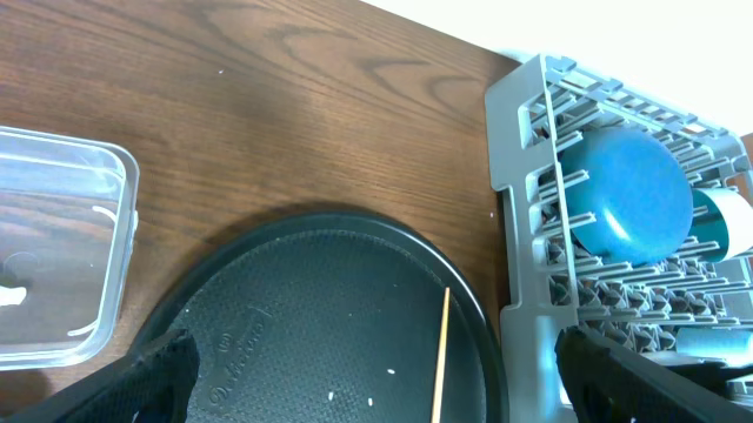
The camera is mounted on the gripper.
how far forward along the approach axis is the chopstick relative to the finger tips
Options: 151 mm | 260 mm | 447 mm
260 mm
